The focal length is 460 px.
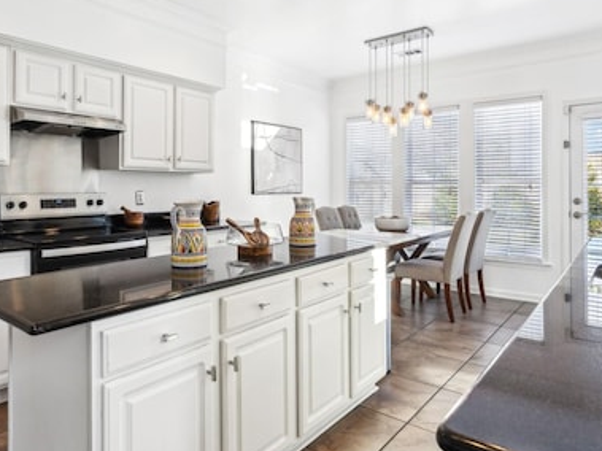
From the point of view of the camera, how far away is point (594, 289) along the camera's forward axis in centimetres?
172

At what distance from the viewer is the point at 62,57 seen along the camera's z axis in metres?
3.01

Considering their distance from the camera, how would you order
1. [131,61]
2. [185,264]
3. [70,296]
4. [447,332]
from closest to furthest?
[70,296] → [185,264] → [131,61] → [447,332]

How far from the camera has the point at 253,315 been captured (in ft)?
5.98

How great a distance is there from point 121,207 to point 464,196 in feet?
12.2

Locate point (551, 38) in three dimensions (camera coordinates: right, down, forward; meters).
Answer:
(2.51, -1.89, 4.71)

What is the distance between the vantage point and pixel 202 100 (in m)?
4.04

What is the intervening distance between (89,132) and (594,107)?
15.4 ft

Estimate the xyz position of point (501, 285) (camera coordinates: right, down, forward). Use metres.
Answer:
(2.16, 0.63, 5.29)

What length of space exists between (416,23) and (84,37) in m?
2.85

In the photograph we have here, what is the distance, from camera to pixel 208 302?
164cm

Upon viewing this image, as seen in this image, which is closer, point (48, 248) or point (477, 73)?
point (48, 248)

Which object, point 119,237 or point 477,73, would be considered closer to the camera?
point 119,237

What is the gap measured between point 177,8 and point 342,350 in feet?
9.80

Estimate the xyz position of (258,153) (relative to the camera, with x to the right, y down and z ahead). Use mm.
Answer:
(-497, -826, 5158)

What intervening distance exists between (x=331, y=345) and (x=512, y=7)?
10.8 feet

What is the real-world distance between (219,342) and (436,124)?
4572mm

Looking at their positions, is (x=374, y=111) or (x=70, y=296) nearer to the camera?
(x=70, y=296)

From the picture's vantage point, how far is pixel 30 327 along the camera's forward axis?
3.77 feet

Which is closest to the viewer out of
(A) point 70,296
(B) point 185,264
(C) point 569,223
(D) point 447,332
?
(A) point 70,296

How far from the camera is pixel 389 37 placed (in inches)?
178

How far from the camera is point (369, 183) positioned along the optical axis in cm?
614

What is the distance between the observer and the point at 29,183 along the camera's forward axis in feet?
10.4
